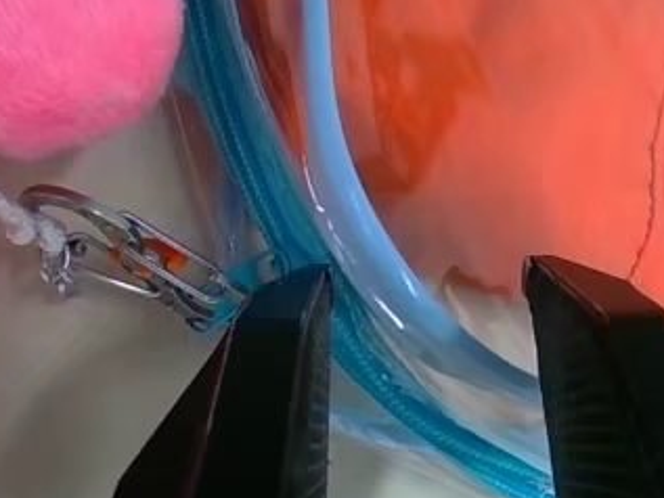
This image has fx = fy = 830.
- For this image, determine the depth of the surface at column 608, row 306.
[A] 1.8 cm [B] 3.7 cm [C] 7.8 cm
- C
- Which is more close to camera, the surface at column 149, row 193 or the surface at column 308, row 335?
[A] the surface at column 308, row 335 [B] the surface at column 149, row 193
- A
- Give me the direct distance from the surface at column 637, row 356 to the surface at column 149, row 193.
[A] 1.5 cm [B] 4.1 cm [C] 6.8 cm [D] 2.5 cm
- C
